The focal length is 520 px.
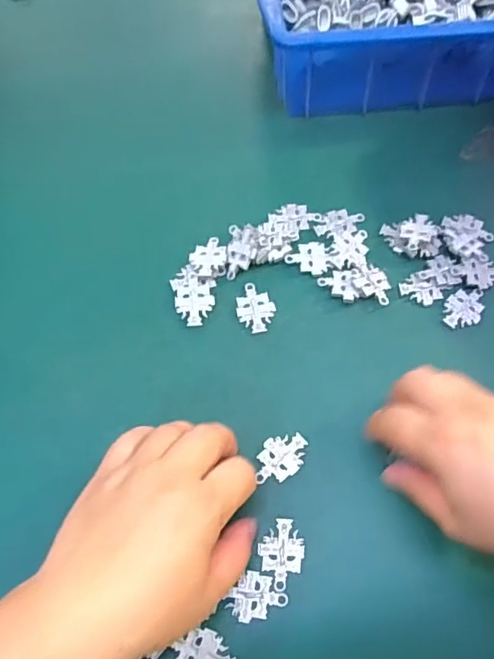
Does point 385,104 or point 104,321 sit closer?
point 104,321

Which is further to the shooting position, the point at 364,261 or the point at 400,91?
the point at 400,91

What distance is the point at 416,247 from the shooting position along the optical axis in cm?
36.0

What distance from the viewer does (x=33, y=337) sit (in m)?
0.36

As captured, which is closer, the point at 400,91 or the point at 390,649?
the point at 390,649

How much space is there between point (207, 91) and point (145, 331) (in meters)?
0.23

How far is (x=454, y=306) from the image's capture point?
349 mm

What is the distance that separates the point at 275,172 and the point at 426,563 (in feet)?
1.00

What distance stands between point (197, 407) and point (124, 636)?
0.14 m

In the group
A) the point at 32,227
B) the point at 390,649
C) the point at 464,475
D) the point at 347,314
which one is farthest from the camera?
the point at 32,227

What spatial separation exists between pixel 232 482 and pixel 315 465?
2.80 inches

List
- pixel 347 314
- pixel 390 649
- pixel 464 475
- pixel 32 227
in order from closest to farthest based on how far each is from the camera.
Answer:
pixel 464 475, pixel 390 649, pixel 347 314, pixel 32 227

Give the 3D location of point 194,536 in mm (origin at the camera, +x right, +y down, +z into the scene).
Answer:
(-23, 92, 228)

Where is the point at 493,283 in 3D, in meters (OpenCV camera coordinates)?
(0.173, -0.033, 0.354)

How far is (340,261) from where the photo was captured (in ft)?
1.21

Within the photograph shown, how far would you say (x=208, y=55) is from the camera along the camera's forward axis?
494 millimetres

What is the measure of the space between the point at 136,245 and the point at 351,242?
0.15 metres

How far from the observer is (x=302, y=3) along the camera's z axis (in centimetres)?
44.2

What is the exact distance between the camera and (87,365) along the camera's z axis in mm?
349

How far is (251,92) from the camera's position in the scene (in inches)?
18.45

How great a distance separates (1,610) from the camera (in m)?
0.21

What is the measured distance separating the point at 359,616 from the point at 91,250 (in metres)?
0.30

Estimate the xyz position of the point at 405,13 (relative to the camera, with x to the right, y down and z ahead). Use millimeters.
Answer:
(113, -221, 381)
